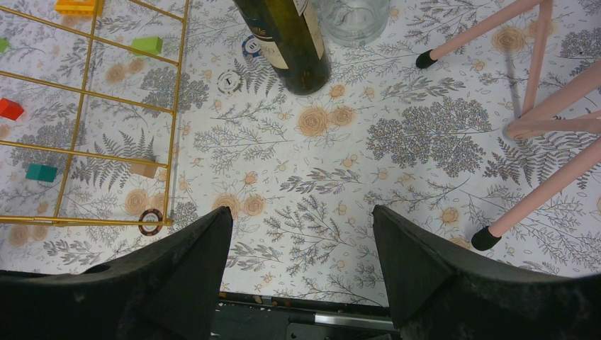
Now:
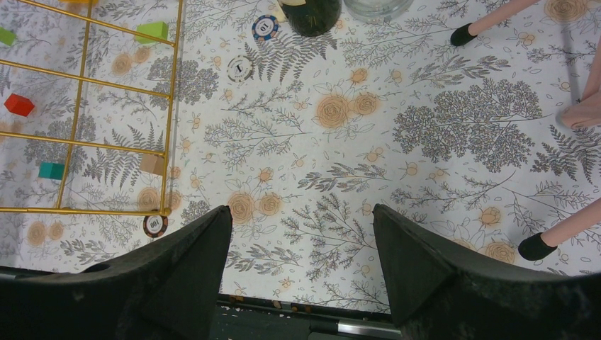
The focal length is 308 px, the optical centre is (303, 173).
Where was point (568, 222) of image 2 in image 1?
[507, 214]
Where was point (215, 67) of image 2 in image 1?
[205, 79]
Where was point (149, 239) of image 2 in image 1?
[137, 239]
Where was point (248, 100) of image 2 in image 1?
[236, 110]
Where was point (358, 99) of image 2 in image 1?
[336, 111]
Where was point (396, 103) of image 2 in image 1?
[369, 115]
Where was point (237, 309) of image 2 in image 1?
[220, 304]
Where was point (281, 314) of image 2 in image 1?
[261, 308]
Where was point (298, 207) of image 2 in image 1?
[280, 207]
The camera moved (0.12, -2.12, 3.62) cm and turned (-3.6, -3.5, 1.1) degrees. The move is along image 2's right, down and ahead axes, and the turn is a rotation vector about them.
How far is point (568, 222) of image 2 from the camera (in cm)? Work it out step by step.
Match in image 1: (507, 214)
Lens distortion: small
Corrected for the turn = (507, 214) rotated by (3.6, 3.5, -1.1) degrees = (534, 192)
Parallax in x = 534 - 568 = -34 px
Pixels from centre = 534 - 303 = 231 px
Depth = (focal length * move right - pixels from centre * move ahead) / parallax = (308 * 0.12 - 231 * 3.62) / (-34) = (36.96 - 836.22) / (-34) = -799.26 / (-34) = 23.5 cm
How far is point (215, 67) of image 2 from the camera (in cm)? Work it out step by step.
Match in image 1: (205, 79)
Lens distortion: small
Corrected for the turn = (205, 79) rotated by (3.6, 3.5, -1.1) degrees = (222, 61)
Parallax in x = 222 - 215 = 7 px, too small to triangulate
Depth by eye ~ 44.8 cm
